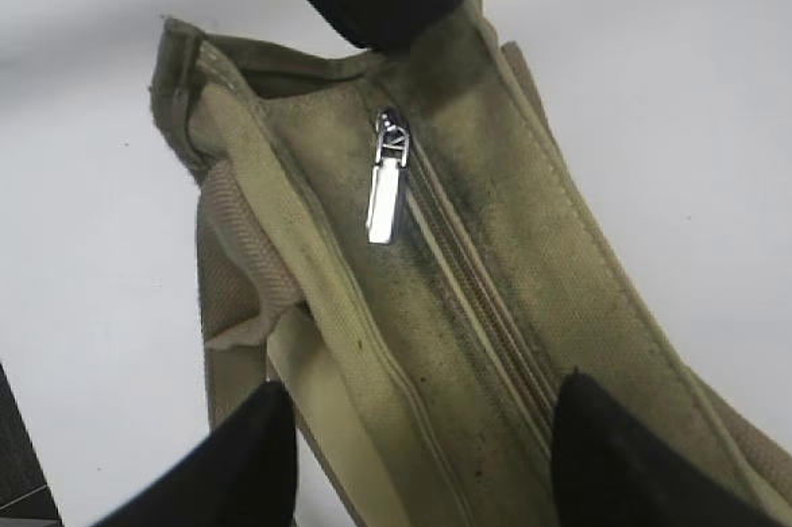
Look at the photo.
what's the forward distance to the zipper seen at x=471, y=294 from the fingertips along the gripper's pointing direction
6.8 centimeters
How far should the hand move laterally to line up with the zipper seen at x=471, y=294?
Right 1.3 centimeters
